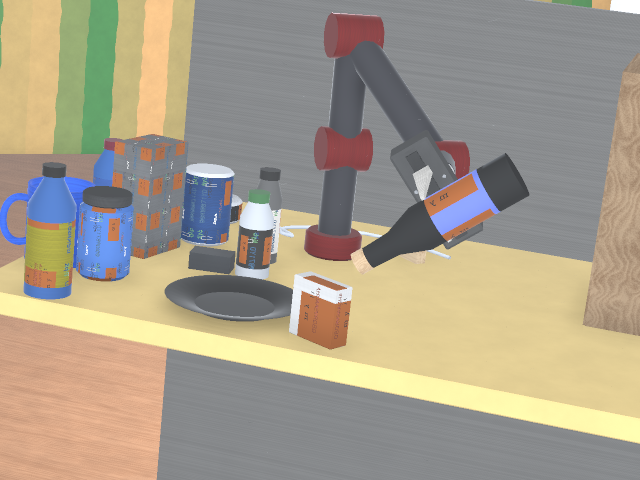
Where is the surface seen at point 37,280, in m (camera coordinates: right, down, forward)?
(-0.357, 0.051, 1.854)

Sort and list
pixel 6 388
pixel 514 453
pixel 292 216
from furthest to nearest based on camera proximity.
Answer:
pixel 6 388
pixel 514 453
pixel 292 216

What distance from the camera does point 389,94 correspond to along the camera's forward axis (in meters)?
2.077

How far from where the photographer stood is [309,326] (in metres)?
1.806

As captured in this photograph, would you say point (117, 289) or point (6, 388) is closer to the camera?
point (117, 289)

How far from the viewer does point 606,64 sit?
2361mm

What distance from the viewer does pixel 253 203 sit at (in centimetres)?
201.6

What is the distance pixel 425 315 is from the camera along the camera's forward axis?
1.957m

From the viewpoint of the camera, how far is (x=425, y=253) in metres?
2.198

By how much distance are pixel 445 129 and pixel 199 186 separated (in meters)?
0.512

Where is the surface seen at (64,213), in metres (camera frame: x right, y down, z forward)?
(-0.320, -0.033, 1.837)

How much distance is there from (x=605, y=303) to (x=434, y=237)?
309mm

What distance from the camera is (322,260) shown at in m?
2.161

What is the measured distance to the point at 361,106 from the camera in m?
2.131

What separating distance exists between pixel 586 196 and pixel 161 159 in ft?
2.481

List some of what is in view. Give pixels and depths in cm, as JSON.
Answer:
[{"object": "can", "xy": [207, 204], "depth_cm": 214.8}, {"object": "plate", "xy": [231, 297], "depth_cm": 193.2}]

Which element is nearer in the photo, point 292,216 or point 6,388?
point 292,216

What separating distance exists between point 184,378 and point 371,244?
957mm
